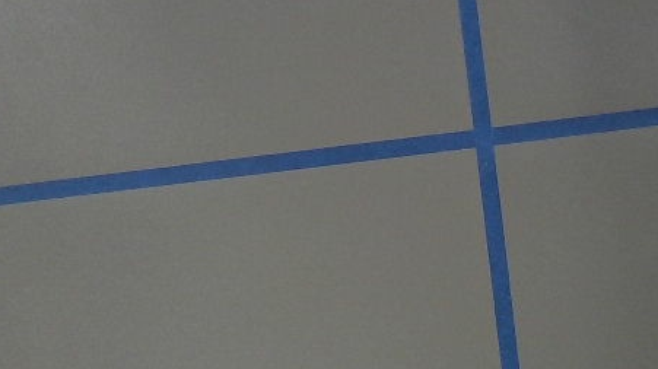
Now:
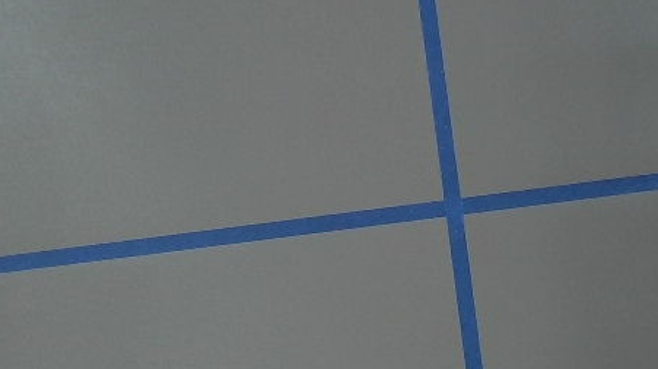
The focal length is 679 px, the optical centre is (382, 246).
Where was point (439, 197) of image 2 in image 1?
[468, 127]
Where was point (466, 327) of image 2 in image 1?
[495, 266]
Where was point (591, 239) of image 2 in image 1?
[630, 173]
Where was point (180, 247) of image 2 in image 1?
[188, 179]
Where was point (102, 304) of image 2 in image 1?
[105, 239]
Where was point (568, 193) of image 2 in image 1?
[606, 123]
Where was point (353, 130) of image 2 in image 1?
[376, 53]
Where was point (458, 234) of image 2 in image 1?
[488, 166]
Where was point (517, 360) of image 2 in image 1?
[549, 302]
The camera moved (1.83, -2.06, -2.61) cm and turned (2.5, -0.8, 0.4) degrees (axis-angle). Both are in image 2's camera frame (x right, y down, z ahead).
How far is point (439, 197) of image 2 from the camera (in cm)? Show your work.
Same point in image 1: (468, 127)
Lens distortion: small
Without the rotation = (468, 127) rotated by (-2.5, 0.8, -0.4) degrees = (476, 157)
Shift in y = 157 - 197 = -40 px
Pixels from centre = 157 - 246 = -89 px
Depth = (focal length * move down - pixels from centre * move ahead) / shift = (679 * (-2.06) - (-89) * (-2.61)) / (-40) = (-1398.74 - 232.29) / (-40) = -1631.03 / (-40) = 40.8 cm
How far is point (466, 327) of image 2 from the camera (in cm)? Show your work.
Same point in image 1: (495, 266)
Lens distortion: small
Without the rotation = (495, 266) rotated by (-2.5, 0.8, -0.4) degrees = (505, 295)
Shift in x = 505 - 466 = 39 px
Pixels from centre = 505 - 382 = 123 px
Depth = (focal length * move right - pixels from centre * move ahead) / shift = (679 * 1.83 - 123 * (-2.61)) / 39 = (1242.57 - (-321.03)) / 39 = 1563.6 / 39 = 40.1 cm
